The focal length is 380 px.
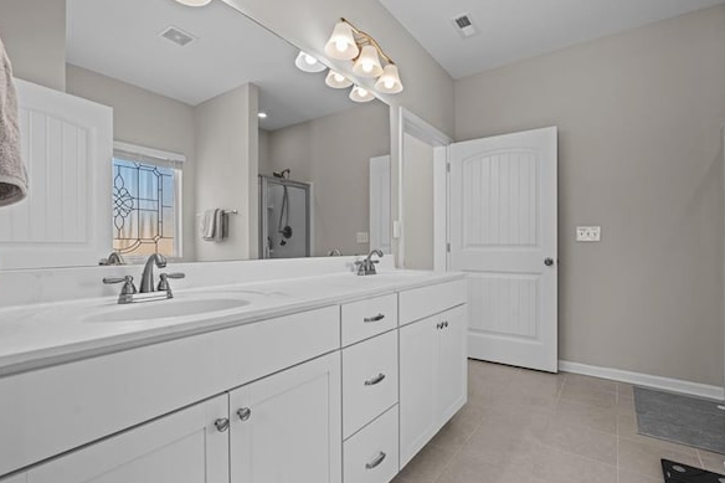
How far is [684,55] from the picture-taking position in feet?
8.39

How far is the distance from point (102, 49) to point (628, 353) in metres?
3.47

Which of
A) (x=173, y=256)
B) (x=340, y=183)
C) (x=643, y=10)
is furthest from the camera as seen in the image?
(x=643, y=10)

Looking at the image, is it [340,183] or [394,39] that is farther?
[394,39]

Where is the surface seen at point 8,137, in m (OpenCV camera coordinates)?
(-0.60, -0.18, 0.64)

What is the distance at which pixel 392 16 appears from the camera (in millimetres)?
2601

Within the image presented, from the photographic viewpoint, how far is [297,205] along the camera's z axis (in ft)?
6.25

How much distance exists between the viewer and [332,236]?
207 centimetres

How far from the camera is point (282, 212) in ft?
5.94

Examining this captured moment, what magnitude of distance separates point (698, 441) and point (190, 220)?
8.62 feet

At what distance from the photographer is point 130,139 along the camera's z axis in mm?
1233

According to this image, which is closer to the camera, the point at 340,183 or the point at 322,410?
the point at 322,410

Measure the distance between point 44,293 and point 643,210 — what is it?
3349 millimetres

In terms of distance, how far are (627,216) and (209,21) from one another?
292 cm

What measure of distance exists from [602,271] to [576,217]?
1.46 feet

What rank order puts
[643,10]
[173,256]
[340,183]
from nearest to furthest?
[173,256] → [340,183] → [643,10]

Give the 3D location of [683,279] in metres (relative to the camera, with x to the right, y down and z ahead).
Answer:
(2.18, 0.26, 2.56)

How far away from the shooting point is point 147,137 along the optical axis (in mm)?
1283

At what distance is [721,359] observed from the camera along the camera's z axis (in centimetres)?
241

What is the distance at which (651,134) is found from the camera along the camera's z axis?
105 inches

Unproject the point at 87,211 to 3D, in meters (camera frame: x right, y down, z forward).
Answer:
(-0.81, -0.09, 1.11)

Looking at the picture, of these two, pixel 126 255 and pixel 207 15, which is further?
pixel 207 15

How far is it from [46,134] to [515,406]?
2566 mm
